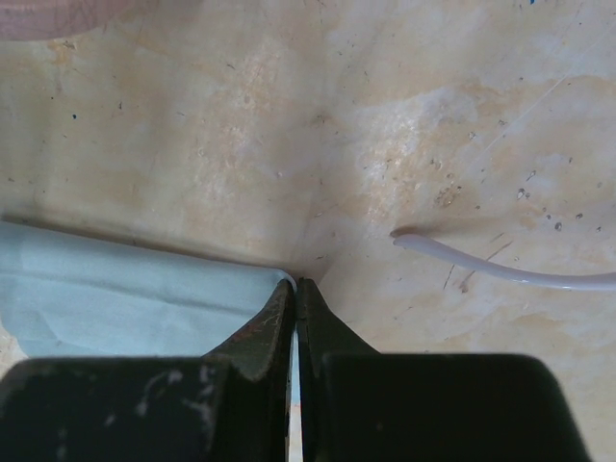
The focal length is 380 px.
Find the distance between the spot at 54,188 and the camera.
Around 13.5 cm.
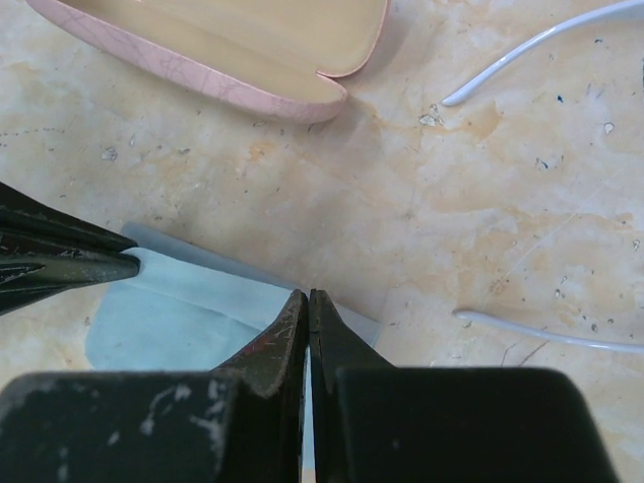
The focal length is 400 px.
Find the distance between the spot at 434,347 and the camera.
Around 18.2 cm.
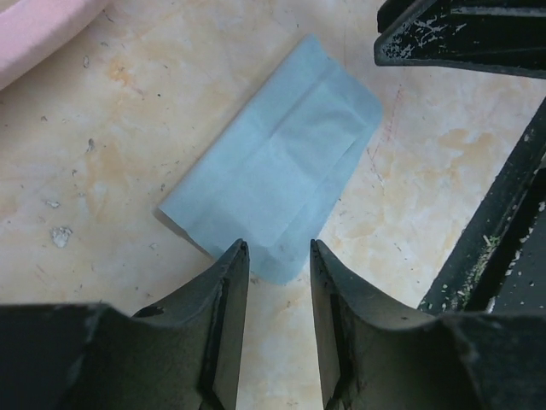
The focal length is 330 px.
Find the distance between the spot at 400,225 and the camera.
Around 20.3 cm.
